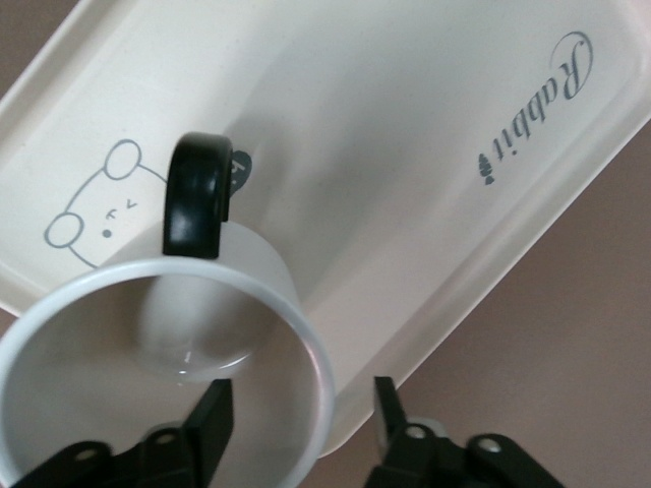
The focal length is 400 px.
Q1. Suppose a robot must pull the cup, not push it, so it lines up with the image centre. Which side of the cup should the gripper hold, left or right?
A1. right

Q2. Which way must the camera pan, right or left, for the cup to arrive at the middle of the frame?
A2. left

